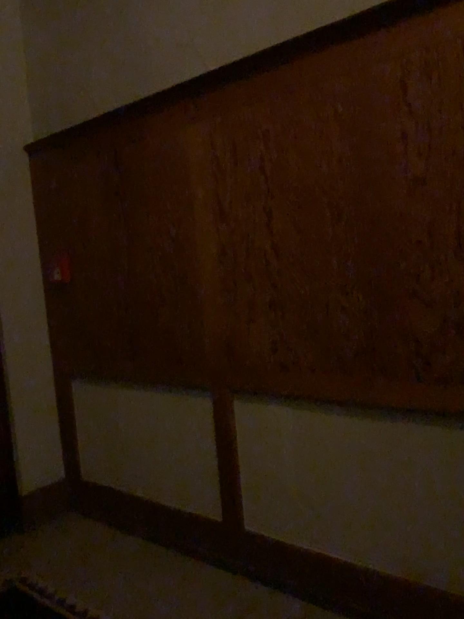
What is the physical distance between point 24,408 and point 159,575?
4.28ft

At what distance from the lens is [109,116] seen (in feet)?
8.80

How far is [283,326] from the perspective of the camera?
2.15 metres

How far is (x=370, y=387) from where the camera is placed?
1939 millimetres

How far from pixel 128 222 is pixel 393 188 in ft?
4.59

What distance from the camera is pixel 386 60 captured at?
5.74 feet

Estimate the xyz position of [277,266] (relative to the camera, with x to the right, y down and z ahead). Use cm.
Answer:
(19, -15, 212)

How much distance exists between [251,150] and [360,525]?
5.14 ft

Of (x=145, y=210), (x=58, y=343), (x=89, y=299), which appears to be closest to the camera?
(x=145, y=210)

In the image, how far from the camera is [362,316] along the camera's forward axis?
1920 millimetres

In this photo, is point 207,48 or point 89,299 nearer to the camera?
point 207,48

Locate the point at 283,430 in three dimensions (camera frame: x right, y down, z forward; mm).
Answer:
(223, 551, 2238)

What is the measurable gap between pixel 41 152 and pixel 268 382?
6.40 ft

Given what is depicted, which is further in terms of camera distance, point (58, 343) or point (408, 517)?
point (58, 343)

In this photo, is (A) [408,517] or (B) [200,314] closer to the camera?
(A) [408,517]

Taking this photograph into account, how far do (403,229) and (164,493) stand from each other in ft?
6.12

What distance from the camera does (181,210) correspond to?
7.94 ft

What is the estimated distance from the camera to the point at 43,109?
3.05 metres

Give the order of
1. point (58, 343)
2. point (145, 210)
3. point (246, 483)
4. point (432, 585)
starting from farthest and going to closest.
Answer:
1. point (58, 343)
2. point (145, 210)
3. point (246, 483)
4. point (432, 585)

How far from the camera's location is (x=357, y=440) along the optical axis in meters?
2.01

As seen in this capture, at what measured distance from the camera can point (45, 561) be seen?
2631 mm

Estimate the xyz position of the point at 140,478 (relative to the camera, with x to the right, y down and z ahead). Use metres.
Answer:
(-0.50, 0.98, 2.88)

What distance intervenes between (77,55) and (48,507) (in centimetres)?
261
